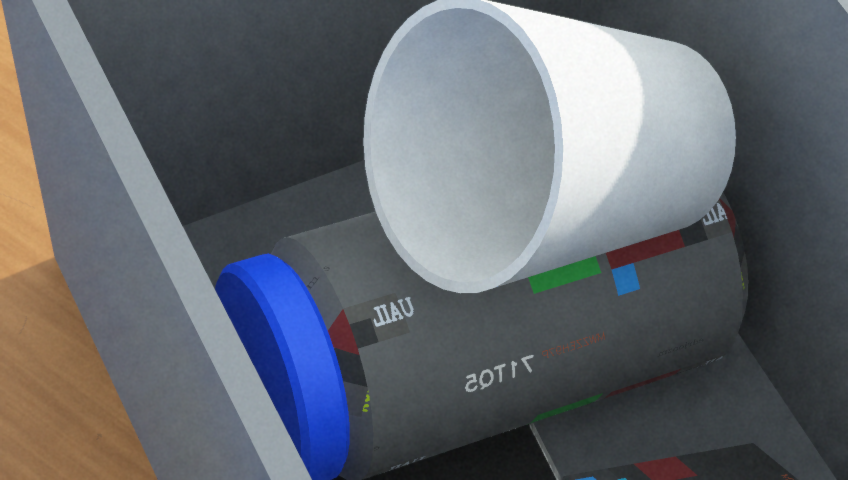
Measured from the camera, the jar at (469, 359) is 60.7 cm away.
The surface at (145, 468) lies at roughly 66.9 cm from the camera.
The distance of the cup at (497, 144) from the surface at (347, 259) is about 5.5 cm.
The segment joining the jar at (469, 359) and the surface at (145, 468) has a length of 12.4 cm.
